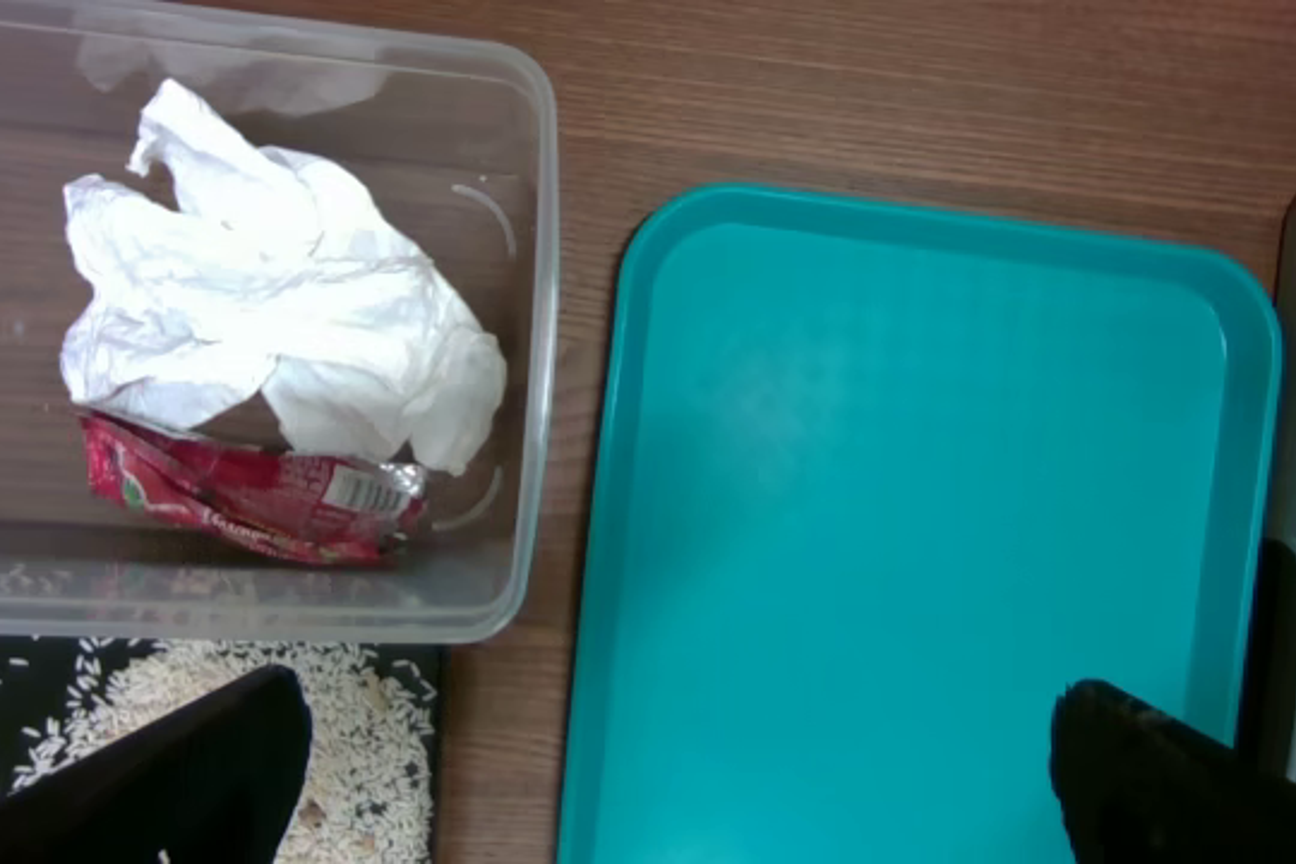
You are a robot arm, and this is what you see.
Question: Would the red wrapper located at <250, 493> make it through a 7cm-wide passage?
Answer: yes

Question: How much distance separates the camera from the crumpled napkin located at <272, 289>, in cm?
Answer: Close to 29.8cm.

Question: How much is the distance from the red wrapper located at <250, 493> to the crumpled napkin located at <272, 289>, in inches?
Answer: That's roughly 3.1in.

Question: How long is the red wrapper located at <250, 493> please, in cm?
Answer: Probably 12.4cm.

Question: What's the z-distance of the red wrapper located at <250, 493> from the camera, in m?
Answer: That's 0.303m.

